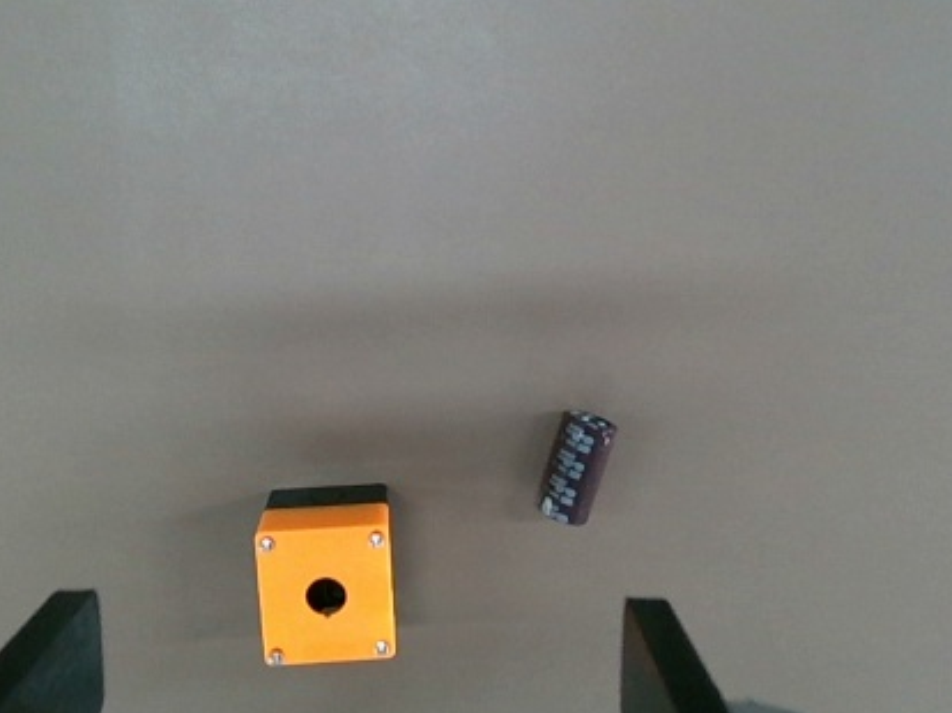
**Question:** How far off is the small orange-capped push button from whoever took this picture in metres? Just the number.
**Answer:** 0.476

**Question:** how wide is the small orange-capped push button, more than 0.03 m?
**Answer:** Yes.

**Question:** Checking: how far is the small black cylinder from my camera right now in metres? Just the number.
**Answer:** 0.512

